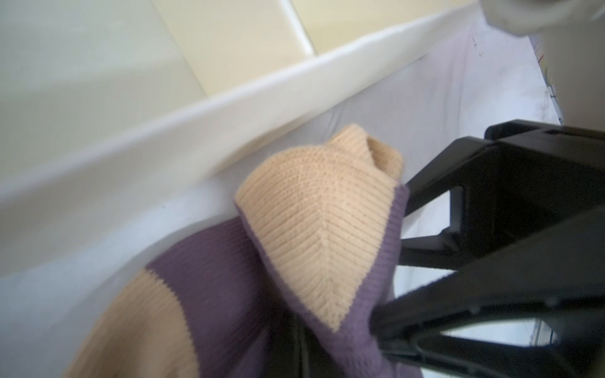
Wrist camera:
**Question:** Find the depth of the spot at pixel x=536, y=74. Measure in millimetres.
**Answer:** 388

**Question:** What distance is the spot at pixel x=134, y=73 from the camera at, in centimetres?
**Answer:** 8.0

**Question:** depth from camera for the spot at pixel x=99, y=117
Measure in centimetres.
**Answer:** 7.3

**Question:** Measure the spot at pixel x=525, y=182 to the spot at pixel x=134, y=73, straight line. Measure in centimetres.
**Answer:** 15.7

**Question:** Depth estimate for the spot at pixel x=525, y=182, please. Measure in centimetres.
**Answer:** 8.4

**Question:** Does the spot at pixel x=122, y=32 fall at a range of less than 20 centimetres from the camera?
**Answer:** yes

